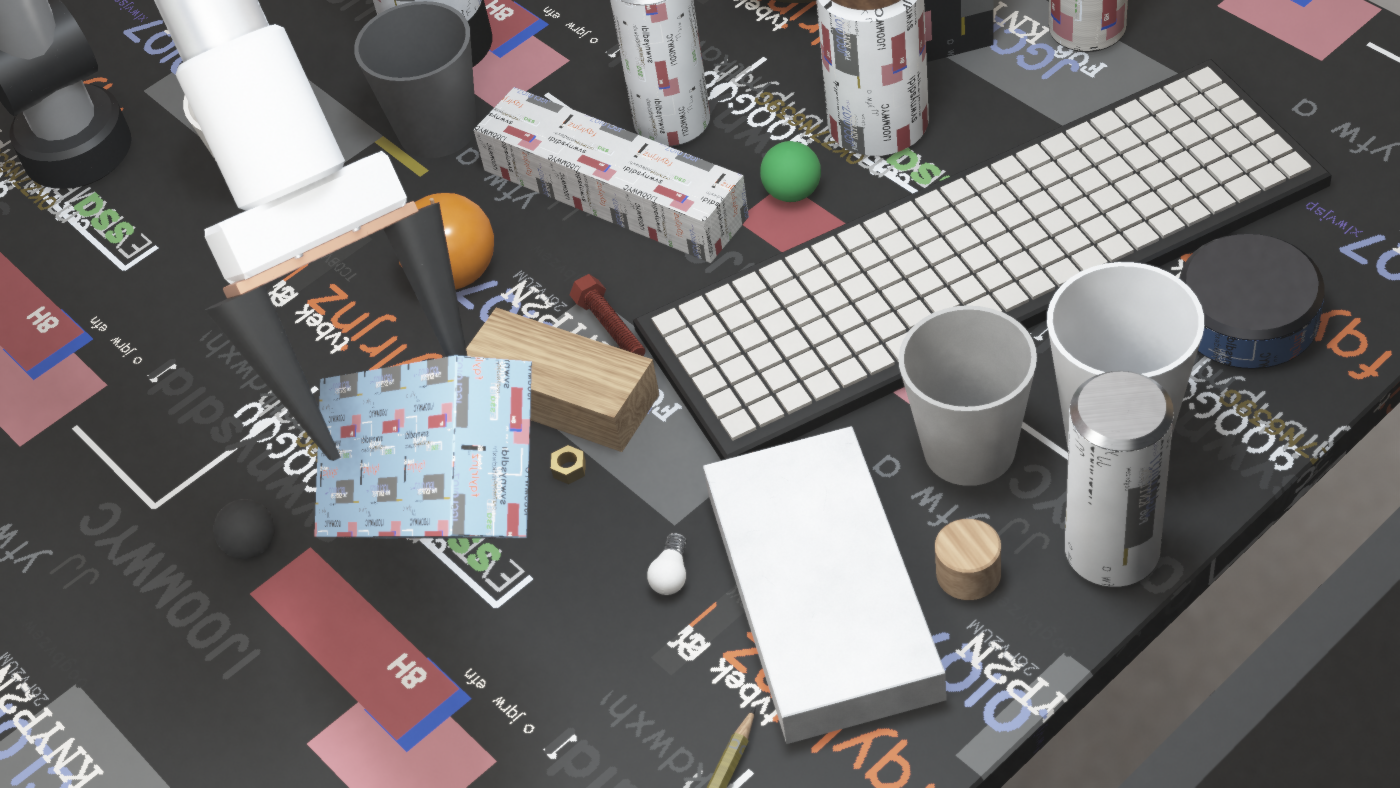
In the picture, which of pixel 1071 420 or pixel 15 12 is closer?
pixel 1071 420

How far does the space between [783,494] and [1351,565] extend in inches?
17.56

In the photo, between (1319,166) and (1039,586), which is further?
(1319,166)

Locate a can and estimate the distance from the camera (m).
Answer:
[1255,299], 1.265 m

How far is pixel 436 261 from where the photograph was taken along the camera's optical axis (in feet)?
3.559

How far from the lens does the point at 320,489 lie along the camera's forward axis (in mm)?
1141

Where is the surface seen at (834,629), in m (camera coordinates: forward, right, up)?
(1.159, 0.073, -0.128)

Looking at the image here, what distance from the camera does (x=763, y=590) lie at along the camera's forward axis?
1.181 meters

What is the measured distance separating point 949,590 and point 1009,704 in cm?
7.7

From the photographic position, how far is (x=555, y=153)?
1.403 meters

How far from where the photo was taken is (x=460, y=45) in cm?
145.3

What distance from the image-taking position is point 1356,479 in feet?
6.970

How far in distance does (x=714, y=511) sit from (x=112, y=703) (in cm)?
36.2

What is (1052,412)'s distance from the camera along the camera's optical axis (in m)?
1.273

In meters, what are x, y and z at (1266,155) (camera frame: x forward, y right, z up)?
(1.364, 0.363, 0.153)

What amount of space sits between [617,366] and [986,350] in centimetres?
22.3

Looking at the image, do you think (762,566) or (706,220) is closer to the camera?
(762,566)

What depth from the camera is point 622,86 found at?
1.496 m
